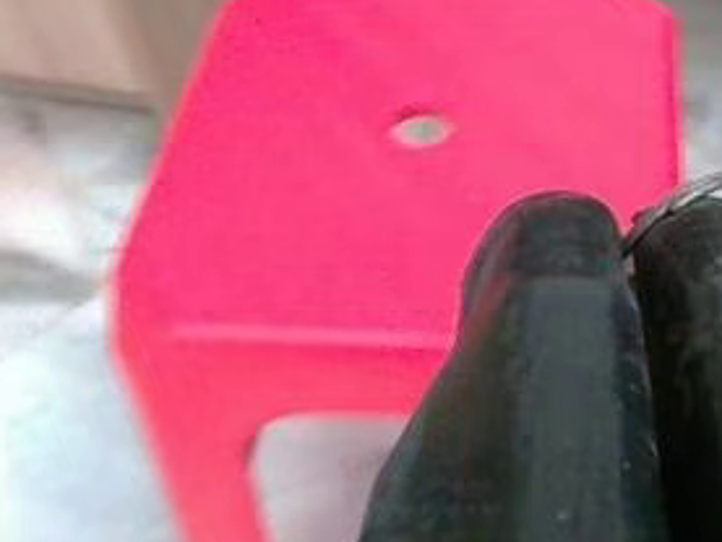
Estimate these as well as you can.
1. How far are pixel (22, 71) and pixel (624, 29) from each other, in centimetres? No need to be exact.
About 75 centimeters
2. How far away from the viewer does pixel (22, 71) sit, in centimetres? No need to be exact.
About 112 centimeters
3. does pixel (11, 506) sit further than 170 centimeters away from the lens
No
4. Compared with pixel (499, 142), is pixel (512, 217) closer to the camera?
Yes
5. Given pixel (19, 457) and pixel (624, 29), return the one closer to the camera.
Pixel (624, 29)
